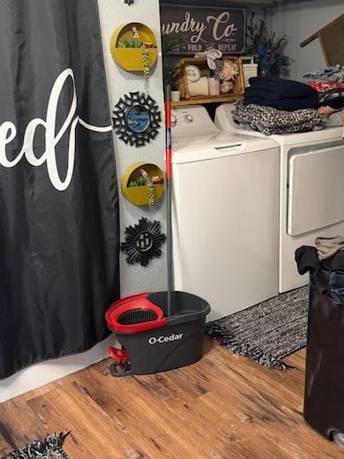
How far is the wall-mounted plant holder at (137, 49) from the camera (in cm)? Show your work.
Endpoints: (134, 22), (134, 74)
Physical size ≈ 22.1 cm
Size in the image = 74 - 22 = 52 px
Focal length ≈ 540 px
Distance from the camera = focal length × physical size / size in the image = 540 × 22.1 / 52 = 229.5 cm
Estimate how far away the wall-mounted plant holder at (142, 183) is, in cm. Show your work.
Endpoints: (143, 162), (143, 208)
Physical size ≈ 20.9 cm
Size in the image = 208 - 162 = 46 px
Distance from the camera = focal length × physical size / size in the image = 540 × 20.9 / 46 = 245.3 cm
